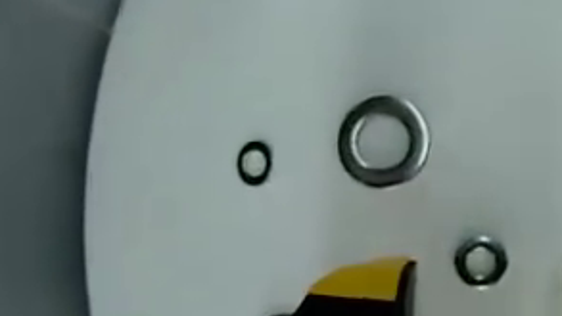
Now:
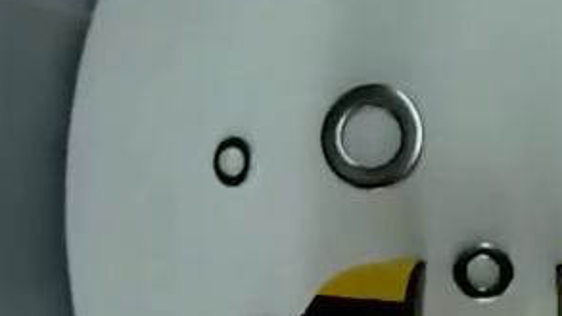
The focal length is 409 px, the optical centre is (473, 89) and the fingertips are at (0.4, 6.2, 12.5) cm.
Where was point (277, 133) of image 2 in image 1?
[295, 137]
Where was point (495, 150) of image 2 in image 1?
[492, 154]
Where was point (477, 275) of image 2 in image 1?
[475, 265]
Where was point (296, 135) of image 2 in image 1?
[314, 139]
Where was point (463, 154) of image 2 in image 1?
[463, 157]
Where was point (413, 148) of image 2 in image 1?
[420, 152]
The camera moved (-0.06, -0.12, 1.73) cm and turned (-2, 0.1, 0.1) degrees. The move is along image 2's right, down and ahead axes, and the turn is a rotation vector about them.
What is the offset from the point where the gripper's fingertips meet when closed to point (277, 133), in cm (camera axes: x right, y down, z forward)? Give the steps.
In image 1: (295, 137)
Lens distortion: too large to triangulate
Depth by eye ≈ 13.3 cm
Right of the camera ≈ -7.0 cm
Down from the camera ≈ 1.6 cm
From the fingertips = (right, down, depth) - fingertips = (-7.0, 1.6, 13.3) - (0.4, 6.2, 12.5) = (-7.4, -4.6, 0.8) cm
Between the fingers? no
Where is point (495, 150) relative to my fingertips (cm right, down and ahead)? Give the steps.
In image 1: (492, 154)
Lens distortion: small
Without the rotation = (492, 154) rotated by (2, -0.1, -0.1) degrees = (491, 139)
Disparity in y = 139 - 150 = -11 px
Pixels from centre = 139 - 89 = 50 px
Depth = (focal length · move down - pixels from centre · move ahead) / disparity = (409 · (-0.12) - 50 · 1.73) / (-11) = (-49.08 - 86.5) / (-11) = -135.58 / (-11) = 12.3 cm
Right of the camera = (x - centre x) · depth / focal length = (495 - 473) · 12.3 / 409 = 0.7 cm
Down from the camera = (y - centre y) · depth / focal length = (150 - 89) · 12.3 / 409 = 1.8 cm
From the fingertips = (right, down, depth) - fingertips = (0.7, 1.8, 12.3) - (0.4, 6.2, 12.5) = (0.3, -4.4, -0.2) cm
Between the fingers? no
